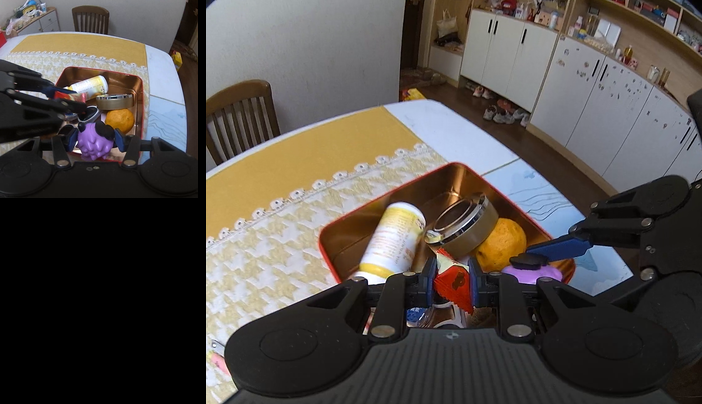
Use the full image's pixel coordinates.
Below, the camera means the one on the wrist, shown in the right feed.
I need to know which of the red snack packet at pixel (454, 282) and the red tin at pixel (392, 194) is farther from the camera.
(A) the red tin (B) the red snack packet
(A) the red tin
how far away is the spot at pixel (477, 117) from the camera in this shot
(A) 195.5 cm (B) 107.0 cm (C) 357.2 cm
(A) 195.5 cm
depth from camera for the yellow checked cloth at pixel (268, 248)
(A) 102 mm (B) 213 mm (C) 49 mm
(B) 213 mm
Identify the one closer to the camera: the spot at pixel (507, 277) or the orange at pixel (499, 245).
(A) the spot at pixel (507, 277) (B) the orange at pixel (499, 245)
(A) the spot at pixel (507, 277)
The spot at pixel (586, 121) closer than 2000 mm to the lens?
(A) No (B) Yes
(B) Yes
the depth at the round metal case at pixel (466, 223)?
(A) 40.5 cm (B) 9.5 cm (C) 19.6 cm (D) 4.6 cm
(C) 19.6 cm
